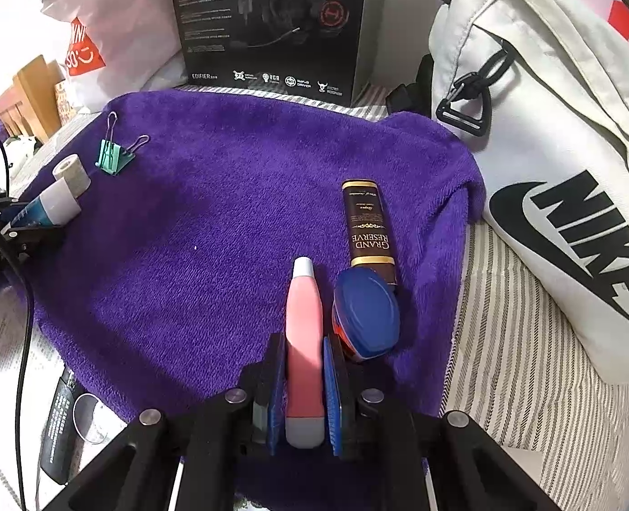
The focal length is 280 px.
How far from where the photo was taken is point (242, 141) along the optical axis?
19.9 cm

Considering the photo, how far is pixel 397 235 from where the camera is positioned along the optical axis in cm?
15.7

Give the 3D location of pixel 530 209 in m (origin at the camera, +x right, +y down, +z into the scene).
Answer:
(0.128, -0.029, 0.126)

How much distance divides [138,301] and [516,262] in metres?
0.25

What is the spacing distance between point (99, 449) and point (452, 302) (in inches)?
7.63

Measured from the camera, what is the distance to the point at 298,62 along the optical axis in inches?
8.79

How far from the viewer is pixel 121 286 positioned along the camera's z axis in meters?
0.14

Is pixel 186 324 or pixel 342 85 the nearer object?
pixel 186 324

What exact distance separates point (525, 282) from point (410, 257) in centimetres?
9.9

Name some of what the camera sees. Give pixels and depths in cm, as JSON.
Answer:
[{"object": "slim pink tube", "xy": [304, 340], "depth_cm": 11.3}, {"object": "dark Grand Reserve tube", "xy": [369, 229], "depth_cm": 15.0}, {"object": "blue-lidded tin", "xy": [366, 315], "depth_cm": 10.0}]

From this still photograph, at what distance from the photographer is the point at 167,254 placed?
14.7 cm

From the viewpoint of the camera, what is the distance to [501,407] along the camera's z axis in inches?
4.40

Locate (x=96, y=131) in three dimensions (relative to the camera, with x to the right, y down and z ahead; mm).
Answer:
(-214, -128, 191)

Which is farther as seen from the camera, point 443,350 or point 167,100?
point 167,100

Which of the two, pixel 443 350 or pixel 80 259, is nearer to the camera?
pixel 443 350

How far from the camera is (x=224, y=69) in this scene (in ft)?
0.82

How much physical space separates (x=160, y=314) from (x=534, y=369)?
224 millimetres

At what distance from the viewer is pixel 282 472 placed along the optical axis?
0.09m
